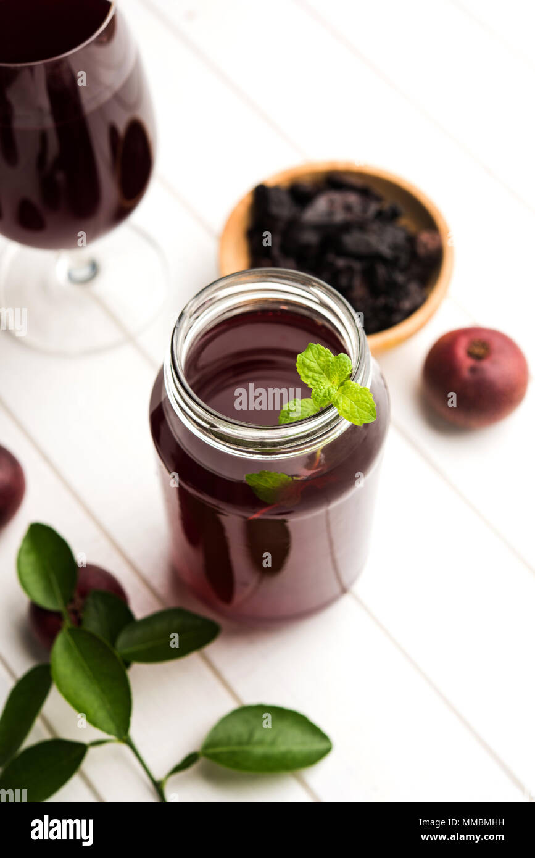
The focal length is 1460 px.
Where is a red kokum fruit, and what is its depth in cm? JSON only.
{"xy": [475, 376], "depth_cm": 59.7}
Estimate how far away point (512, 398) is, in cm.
60.1
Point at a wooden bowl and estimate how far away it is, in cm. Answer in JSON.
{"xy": [391, 194], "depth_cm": 63.8}
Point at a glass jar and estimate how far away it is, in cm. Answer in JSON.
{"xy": [230, 449], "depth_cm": 47.2}
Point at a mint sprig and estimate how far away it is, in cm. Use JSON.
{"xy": [323, 395], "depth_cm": 46.2}
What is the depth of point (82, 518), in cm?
60.4
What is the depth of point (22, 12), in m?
0.548
